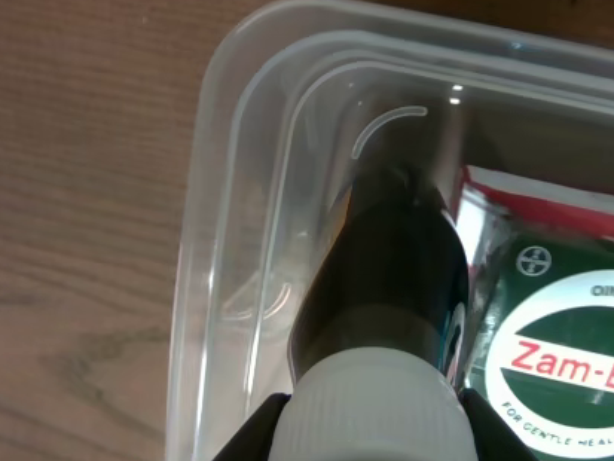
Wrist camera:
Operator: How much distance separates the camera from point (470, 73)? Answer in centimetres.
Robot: I'd say 16.1 cm.
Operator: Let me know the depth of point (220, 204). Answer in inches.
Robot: About 7.6 in.
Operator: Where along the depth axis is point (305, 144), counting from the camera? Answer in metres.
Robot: 0.180 m from the camera.
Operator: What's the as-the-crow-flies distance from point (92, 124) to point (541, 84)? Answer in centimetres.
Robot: Just about 16.5 cm.
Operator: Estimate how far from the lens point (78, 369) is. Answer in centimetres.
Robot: It's about 22.9 cm away.
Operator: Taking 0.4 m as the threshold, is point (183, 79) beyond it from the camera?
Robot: no
